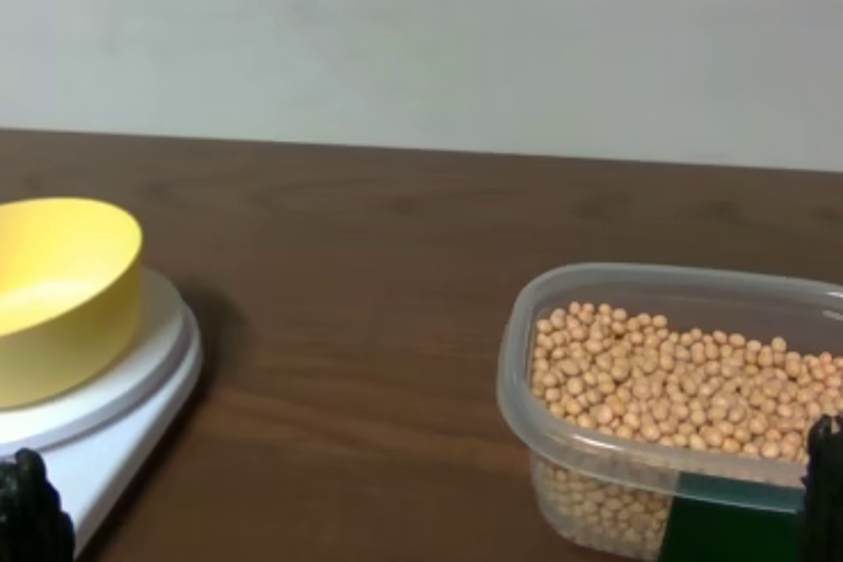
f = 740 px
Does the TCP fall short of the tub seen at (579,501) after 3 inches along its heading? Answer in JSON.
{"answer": true}

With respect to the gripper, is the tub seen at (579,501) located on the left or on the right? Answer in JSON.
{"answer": "right"}

